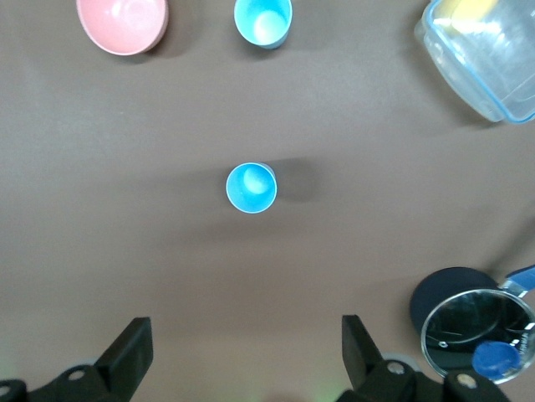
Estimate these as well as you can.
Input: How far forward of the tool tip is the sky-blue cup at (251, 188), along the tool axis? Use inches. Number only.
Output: 16.1
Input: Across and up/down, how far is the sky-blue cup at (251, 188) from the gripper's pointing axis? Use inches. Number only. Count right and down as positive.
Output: [-0.7, -1.5]
